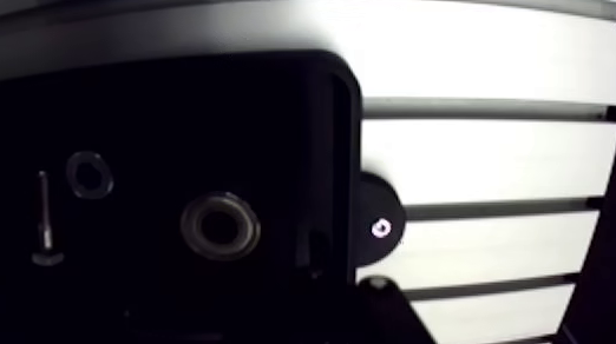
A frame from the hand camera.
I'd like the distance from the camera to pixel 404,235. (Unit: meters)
Around 0.208 meters.

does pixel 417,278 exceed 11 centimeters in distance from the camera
yes

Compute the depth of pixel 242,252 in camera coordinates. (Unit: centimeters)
Around 18.8 centimeters.

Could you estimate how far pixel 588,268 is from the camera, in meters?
That's 1.429 meters.

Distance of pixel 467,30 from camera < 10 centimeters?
no

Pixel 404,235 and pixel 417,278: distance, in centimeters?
My estimate is 2.8 centimeters.

